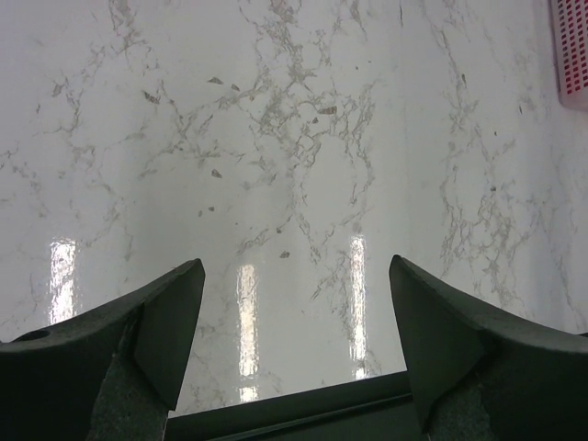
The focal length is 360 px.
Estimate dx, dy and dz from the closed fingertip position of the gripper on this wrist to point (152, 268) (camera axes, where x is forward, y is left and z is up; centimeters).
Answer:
(16.2, 12.5, -2.2)

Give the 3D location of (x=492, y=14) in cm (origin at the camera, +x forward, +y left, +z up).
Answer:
(54.4, -29.7, 31.8)

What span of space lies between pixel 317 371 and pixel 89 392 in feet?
1.095

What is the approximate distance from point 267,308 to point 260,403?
9.1cm

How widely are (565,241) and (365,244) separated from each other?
1.316 feet

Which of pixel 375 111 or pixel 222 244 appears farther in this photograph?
pixel 375 111

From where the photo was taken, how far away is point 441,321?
94 millimetres

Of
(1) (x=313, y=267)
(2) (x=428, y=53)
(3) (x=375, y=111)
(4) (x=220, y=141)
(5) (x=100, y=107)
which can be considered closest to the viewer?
(5) (x=100, y=107)

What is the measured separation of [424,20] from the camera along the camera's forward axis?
1.571 feet

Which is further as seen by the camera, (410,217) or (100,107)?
(410,217)

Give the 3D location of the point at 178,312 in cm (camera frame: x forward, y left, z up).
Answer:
(11.7, 3.9, -3.0)

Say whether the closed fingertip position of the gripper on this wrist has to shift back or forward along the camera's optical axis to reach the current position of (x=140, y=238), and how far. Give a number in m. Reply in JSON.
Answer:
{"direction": "forward", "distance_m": 0.159}

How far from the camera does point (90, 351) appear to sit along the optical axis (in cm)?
6.9

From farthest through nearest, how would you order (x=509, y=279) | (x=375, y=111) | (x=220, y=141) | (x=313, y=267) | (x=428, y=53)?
(x=509, y=279) > (x=428, y=53) > (x=375, y=111) > (x=313, y=267) > (x=220, y=141)

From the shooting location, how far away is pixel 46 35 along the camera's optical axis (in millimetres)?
289

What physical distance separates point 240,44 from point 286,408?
0.368 metres

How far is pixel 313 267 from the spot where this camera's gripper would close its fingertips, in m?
0.232

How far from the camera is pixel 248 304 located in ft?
1.135

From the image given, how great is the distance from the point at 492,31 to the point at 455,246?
1.119ft

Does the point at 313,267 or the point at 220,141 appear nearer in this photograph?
the point at 220,141

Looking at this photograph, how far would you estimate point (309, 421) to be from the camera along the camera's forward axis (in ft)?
1.198

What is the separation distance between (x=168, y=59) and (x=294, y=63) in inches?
5.14

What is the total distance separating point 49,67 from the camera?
28.8 cm

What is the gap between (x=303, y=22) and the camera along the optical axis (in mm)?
396

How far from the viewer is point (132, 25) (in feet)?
1.044

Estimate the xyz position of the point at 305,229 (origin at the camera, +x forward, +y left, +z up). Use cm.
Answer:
(37.8, -0.7, -0.8)

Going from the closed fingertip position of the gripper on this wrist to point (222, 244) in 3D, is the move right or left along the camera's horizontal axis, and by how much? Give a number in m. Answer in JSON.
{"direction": "left", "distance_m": 0.070}
